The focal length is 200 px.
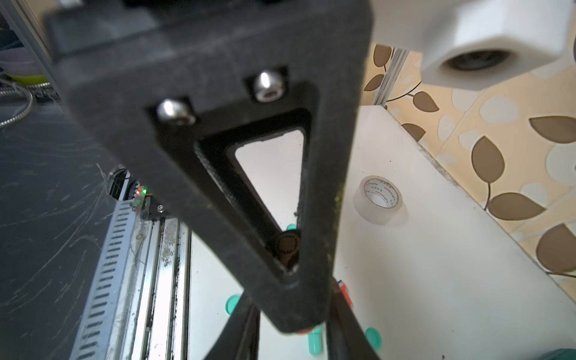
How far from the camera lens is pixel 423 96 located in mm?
675

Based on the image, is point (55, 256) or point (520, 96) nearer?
point (55, 256)

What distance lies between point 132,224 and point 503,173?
833mm

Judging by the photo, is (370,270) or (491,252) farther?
(491,252)

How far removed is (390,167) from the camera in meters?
0.580

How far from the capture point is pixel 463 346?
0.319m

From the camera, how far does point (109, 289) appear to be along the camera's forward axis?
0.306m

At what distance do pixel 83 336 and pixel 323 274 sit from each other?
395mm

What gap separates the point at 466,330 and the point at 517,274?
0.197m

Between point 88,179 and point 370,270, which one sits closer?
point 370,270

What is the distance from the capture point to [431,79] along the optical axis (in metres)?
0.067

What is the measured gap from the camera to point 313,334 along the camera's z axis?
0.296m

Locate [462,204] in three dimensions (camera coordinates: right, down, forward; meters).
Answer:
(0.439, 0.068, 0.522)

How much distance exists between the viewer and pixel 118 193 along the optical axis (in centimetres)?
41.3

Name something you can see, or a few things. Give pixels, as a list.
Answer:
- tape roll (380, 199)

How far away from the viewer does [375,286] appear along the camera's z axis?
1.184ft

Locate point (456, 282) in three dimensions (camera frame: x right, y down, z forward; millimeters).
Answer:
(312, 190, 386)

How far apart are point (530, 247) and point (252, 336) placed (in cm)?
68.5
